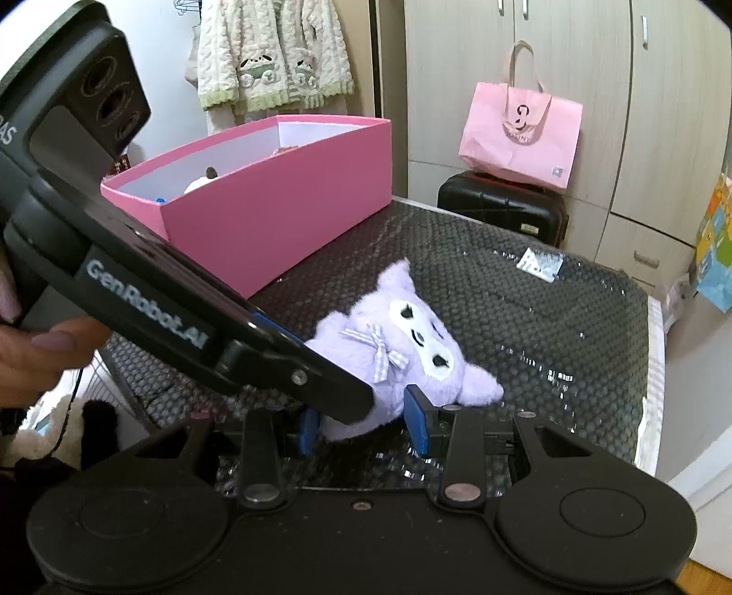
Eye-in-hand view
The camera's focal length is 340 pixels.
Of the point at (482, 310) and the point at (192, 255), is the latter farther from the camera? Yes or no?
no

Give an estimate of the distance between the point at (192, 255) and the point at (146, 388). (in metres)
0.102 m

how far away is the point at (434, 286) from the camera in this shot
(in metres)
0.286 m

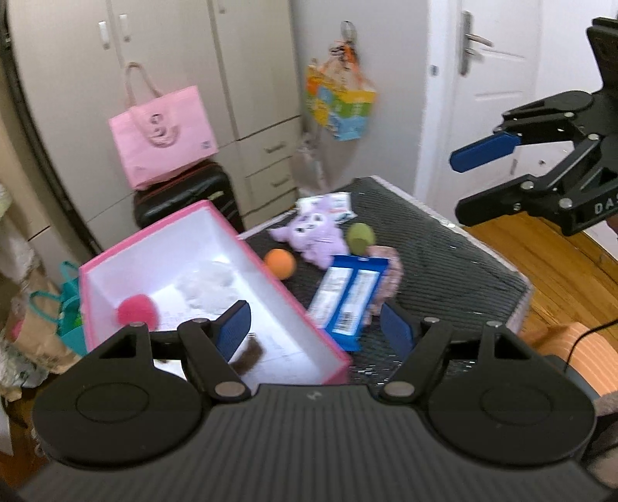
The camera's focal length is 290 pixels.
Of the point at (543, 206) and the point at (316, 123), is the latter farther from the camera? Yes or no?
yes

Give an estimate of the distance between the point at (299, 158) and the point at (316, 123). (in metres)
0.185 m

how far away is the point at (540, 234) from the camera in this shot
(in metres)
1.308 m

